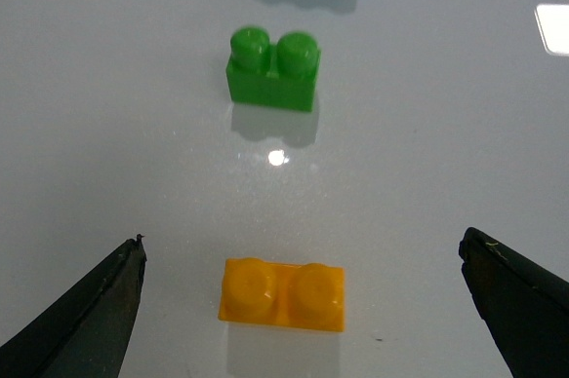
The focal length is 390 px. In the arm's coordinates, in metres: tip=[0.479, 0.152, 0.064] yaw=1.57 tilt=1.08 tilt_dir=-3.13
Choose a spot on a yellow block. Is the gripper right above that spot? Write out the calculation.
Yellow block: pixel (283, 296)
Spot straight below the gripper: (278, 305)
Gap right in the image: about 0.003 m
Gap up in the image: about 0.004 m
Image right, in the arm's axes = (cos(yaw), sin(yaw)) = (cos(1.57), sin(1.57)) = (0.001, 1.000)
Image up, in the arm's axes = (-sin(yaw), cos(yaw)) = (-1.000, 0.001)
Move = gap right * image right + gap up * image up = 0.003 * (0.001, 1.000) + 0.004 * (-1.000, 0.001) = (-0.004, 0.003) m
Goal = tip + move = (0.479, 0.152) + (-0.004, 0.003) = (0.475, 0.155) m
Length of the move = sqrt((-0.004)^2 + 0.003^2) = 0.005 m
Lined up (within 0.02 m)? 0.005 < 0.02, so yes
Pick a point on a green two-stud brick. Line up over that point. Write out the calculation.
Green two-stud brick: pixel (273, 70)
Spot straight below the gripper: (278, 305)
Gap right in the image: about 0.000 m
Gap up in the image: about 0.155 m
Image right, in the arm's axes = (cos(yaw), sin(yaw)) = (cos(1.57), sin(1.57)) = (0.001, 1.000)
Image up, in the arm's axes = (-sin(yaw), cos(yaw)) = (-1.000, 0.001)
Move = gap right * image right + gap up * image up = 0.000 * (0.001, 1.000) + 0.155 * (-1.000, 0.001) = (-0.155, 0.000) m
Goal = tip + move = (0.479, 0.152) + (-0.155, 0.000) = (0.324, 0.152) m
Length of the move = sqrt((-0.155)^2 + 0.000^2) = 0.155 m
Already lined up (within 0.02 m)? 0.155 >= 0.02, so no
